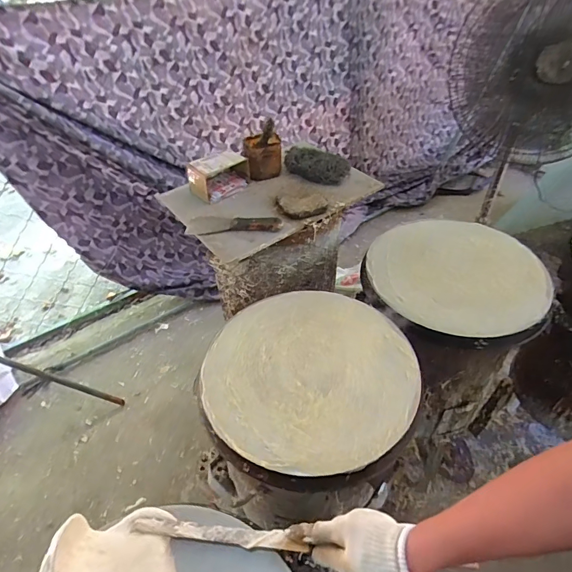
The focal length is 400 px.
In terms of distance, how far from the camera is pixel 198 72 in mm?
1801

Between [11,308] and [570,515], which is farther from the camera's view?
[11,308]

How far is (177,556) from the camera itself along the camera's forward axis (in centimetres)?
50.9

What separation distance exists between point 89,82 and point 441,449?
1.847 metres

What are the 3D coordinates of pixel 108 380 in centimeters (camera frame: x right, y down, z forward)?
(-75.4, 40.3, 168.5)

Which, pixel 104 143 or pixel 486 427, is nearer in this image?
pixel 486 427

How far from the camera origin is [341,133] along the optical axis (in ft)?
7.728

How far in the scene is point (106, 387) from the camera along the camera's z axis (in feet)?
5.474

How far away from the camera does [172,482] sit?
141.7 centimetres

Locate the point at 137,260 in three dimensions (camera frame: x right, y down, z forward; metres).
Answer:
(-0.698, -0.118, 1.860)

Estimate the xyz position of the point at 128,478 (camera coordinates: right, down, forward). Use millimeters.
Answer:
(-567, 692, 1425)

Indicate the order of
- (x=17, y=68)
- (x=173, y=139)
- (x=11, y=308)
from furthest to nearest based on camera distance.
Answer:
(x=11, y=308) → (x=173, y=139) → (x=17, y=68)

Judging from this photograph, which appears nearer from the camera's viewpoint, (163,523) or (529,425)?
(163,523)

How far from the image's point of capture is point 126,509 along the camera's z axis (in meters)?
1.349

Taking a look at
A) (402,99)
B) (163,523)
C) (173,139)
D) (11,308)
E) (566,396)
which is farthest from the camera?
(402,99)

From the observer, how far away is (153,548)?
509mm

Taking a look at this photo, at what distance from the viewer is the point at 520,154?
119.6cm

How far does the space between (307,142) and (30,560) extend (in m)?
2.176

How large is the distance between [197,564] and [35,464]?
4.159 feet

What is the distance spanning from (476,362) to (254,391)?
0.534 m

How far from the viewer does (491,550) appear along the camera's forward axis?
1.330ft

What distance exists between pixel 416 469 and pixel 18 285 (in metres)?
2.443

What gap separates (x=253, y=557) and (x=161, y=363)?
1.345m
